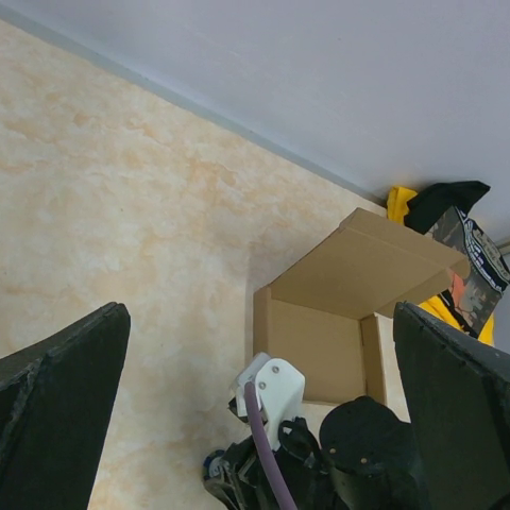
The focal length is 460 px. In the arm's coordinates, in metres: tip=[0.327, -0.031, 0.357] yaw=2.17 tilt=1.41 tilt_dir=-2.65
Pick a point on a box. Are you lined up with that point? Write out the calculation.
Box: pixel (378, 266)
Where the gripper would land if lowered straight down: (40, 434)
Gap right in the image ≈ 0.321 m
Gap up in the image ≈ 0.207 m
Image right, in the arm's axes = (cos(yaw), sin(yaw)) = (cos(2.17), sin(2.17)) = (-0.564, 0.826)
Image up, in the arm's axes = (-sin(yaw), cos(yaw)) = (-0.826, -0.564)
Move = gap right × image right + gap up × image up = 0.321 × (-0.564, 0.826) + 0.207 × (-0.826, -0.564) = (-0.352, 0.148) m
Target = tip + move = (0.327, -0.031) + (-0.352, 0.148) = (-0.025, 0.117) m
Distance to move = √((-0.352)² + 0.148²) = 0.382 m
Lined up (within 0.02 m)? 0.382 ≥ 0.02, so no
